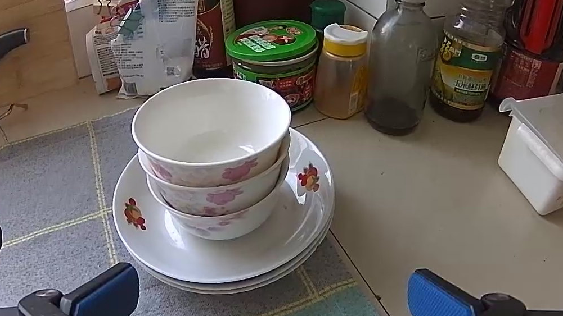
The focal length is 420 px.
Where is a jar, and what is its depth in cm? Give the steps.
Pixel: (340, 85)
Edge pixels: (336, 118), (348, 25)
Span in the image = √((348 - 336)² + (118 - 25)²) = 94 px
Actual span ≈ 10.6 cm
Distance = focal length × actual span / span in the image = 420 × 10.6 / 94 = 47.4 cm
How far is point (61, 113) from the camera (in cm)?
50.1
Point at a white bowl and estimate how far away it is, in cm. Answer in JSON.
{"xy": [203, 133], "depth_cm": 32.7}
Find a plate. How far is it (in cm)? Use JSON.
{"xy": [147, 227], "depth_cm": 33.2}
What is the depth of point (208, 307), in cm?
30.6
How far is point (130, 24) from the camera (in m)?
0.456
